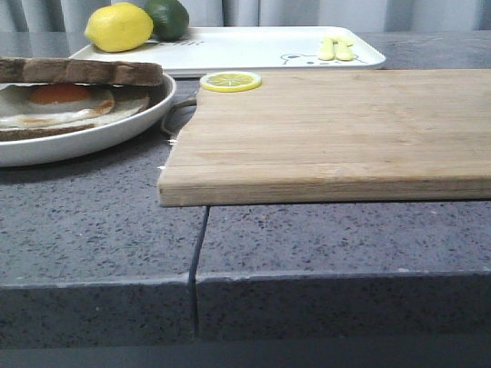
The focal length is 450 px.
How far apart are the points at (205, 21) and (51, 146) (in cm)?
54.2
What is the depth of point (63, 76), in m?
0.320
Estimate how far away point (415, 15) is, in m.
0.870
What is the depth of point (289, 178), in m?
0.257
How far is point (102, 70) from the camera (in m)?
0.331
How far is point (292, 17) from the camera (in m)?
0.816
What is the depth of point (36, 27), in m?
0.781
